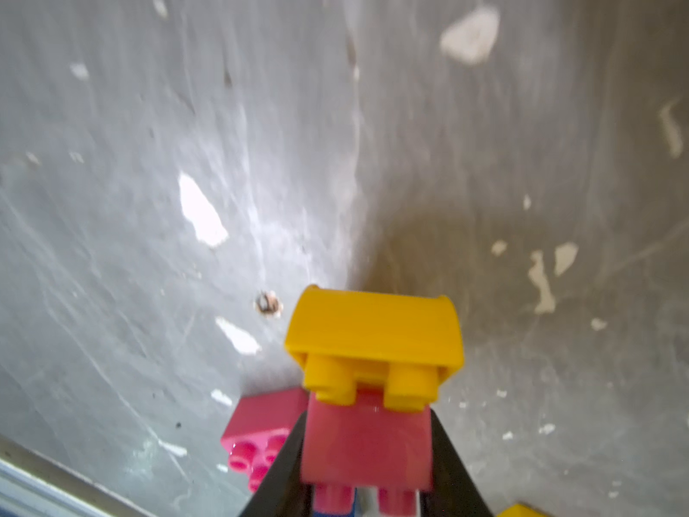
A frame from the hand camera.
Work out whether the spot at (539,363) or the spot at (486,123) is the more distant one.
The spot at (539,363).
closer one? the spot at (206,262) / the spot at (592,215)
The spot at (592,215).
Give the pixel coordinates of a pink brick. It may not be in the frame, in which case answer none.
(366,443)
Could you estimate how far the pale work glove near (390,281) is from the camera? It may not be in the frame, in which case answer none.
none
